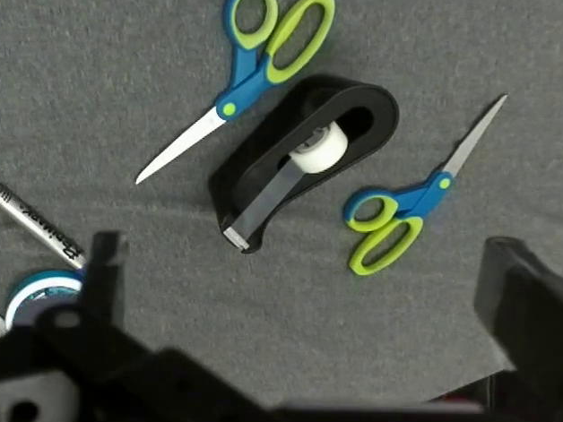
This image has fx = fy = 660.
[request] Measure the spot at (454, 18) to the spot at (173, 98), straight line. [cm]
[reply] Estimated: 24.6 cm.
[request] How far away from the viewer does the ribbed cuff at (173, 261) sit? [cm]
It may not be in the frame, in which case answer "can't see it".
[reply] can't see it
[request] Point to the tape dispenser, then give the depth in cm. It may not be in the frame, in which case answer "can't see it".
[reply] (233, 176), 50.9 cm
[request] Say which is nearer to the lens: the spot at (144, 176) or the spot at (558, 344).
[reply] The spot at (558, 344) is closest.
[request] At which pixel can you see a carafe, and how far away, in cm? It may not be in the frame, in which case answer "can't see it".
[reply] can't see it
